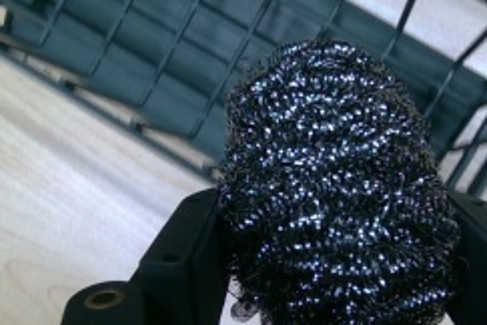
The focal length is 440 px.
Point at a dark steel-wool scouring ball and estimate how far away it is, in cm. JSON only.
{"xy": [341, 227], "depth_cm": 6.9}
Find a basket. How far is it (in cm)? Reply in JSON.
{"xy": [145, 37], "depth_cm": 21.0}
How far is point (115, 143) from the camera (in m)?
0.240
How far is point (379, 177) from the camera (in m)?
0.070
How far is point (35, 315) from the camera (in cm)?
25.0
